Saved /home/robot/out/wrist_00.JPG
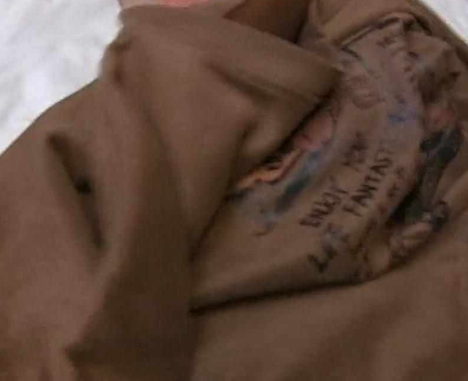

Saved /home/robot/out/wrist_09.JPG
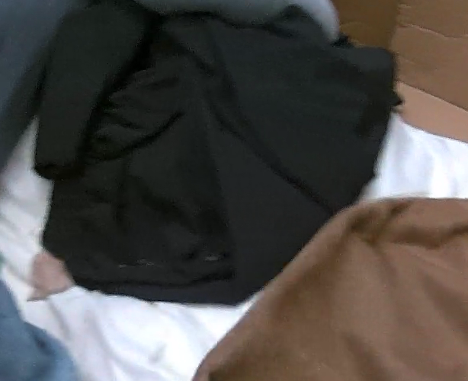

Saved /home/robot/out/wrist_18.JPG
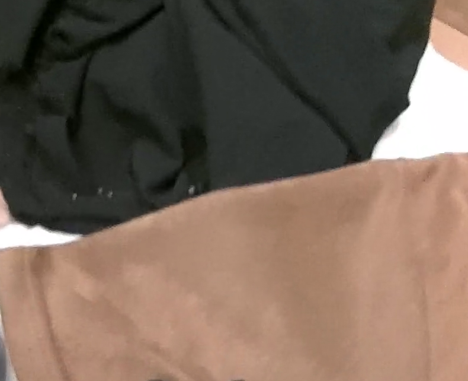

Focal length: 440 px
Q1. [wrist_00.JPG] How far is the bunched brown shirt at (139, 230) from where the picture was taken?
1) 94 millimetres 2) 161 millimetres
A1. 2)

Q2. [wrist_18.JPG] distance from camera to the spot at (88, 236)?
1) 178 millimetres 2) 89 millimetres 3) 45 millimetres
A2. 1)

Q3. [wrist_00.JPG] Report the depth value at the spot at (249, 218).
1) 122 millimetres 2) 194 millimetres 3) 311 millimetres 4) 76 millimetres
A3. 2)

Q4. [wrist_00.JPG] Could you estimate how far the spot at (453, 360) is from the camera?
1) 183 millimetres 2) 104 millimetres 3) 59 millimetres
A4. 1)

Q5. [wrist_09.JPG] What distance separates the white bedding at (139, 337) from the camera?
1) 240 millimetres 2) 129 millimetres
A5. 1)

